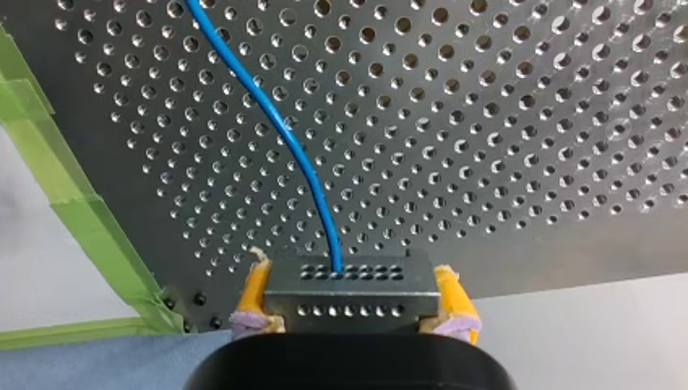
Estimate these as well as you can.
* **nearest to cam (the surface at 85,233|the surface at 606,134):** The surface at 606,134
* **the surface at 85,233 ↔ the surface at 30,98 distance:** 11.2 centimeters
* **foreground pick, the surface at 30,98 vs the surface at 146,228:** The surface at 30,98
* **the surface at 146,228 ↔ the surface at 606,134 distance:** 32.2 centimeters
* **Distance (the surface at 656,186, the surface at 275,103):** 24.7 centimeters
* **depth to the surface at 275,103:** 30.1 centimeters
* **the surface at 656,186 range from camera:** 31.2 centimeters
